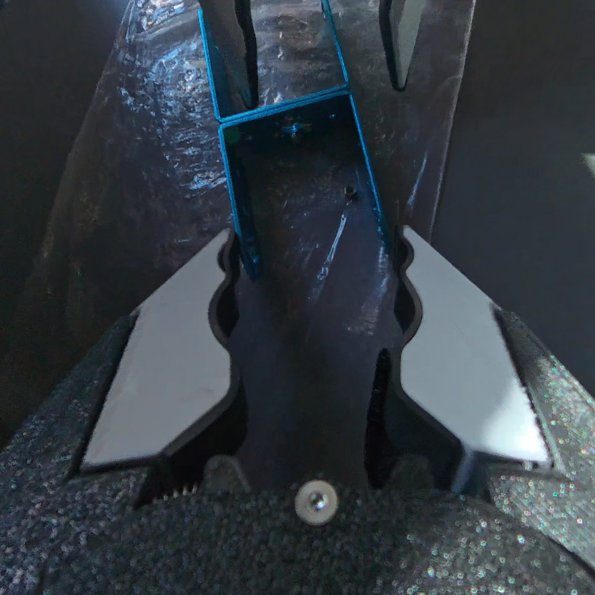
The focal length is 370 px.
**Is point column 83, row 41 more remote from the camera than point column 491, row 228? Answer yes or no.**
yes

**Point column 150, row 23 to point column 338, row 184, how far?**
Just about 14.1 cm.

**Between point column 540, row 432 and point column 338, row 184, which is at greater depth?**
Point column 338, row 184 is the more distant one.

